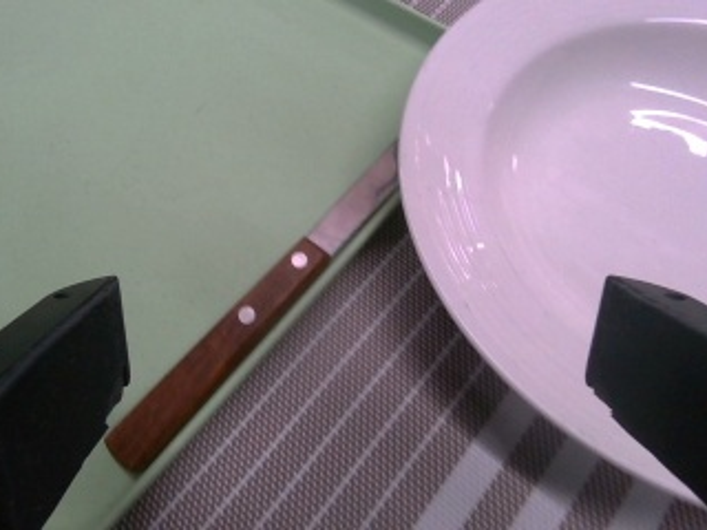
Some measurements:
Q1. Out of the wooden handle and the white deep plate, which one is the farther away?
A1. The white deep plate lies farther out.

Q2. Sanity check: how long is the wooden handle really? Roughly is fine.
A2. Estimated 10 cm.

